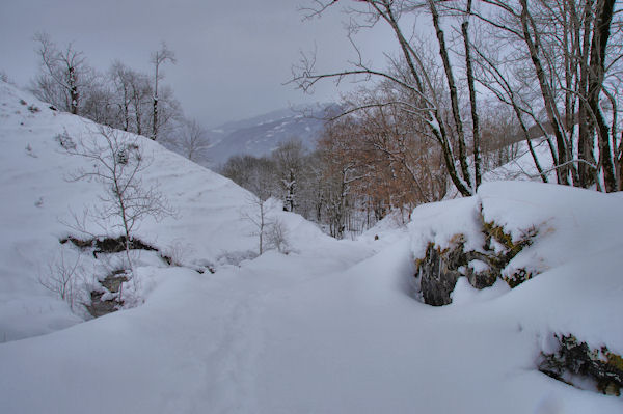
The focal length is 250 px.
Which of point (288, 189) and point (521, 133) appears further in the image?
point (288, 189)

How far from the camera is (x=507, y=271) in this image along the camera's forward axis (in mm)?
2477

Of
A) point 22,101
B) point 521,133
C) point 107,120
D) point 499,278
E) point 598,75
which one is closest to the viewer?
point 499,278

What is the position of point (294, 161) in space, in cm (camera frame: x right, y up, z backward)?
(-215, 572, -3100)

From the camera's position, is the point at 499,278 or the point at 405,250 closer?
the point at 499,278

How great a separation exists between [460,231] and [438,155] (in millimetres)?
8563

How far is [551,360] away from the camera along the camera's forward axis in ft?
5.46

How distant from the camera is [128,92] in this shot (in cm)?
2369

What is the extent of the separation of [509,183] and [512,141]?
73.7 ft

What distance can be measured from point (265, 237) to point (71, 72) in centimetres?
2255

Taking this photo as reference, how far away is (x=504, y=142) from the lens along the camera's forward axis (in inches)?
794

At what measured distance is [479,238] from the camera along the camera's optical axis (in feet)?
9.78

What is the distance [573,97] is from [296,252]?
11141mm

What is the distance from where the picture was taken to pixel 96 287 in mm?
7945

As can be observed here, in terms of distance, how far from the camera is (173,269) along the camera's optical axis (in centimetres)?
610

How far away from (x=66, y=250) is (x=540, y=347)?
12.9 metres

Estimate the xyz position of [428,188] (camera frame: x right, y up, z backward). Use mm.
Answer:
(5097, 816, -10797)

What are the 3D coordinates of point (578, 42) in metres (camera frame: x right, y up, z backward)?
(4.66, 2.88, -4.32)

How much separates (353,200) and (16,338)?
29720 millimetres

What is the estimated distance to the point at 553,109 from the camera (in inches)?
177

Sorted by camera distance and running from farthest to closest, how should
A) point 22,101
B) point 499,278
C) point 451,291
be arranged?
point 22,101
point 451,291
point 499,278

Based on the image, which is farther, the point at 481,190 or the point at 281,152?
the point at 281,152

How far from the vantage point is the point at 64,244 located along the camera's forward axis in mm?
9250
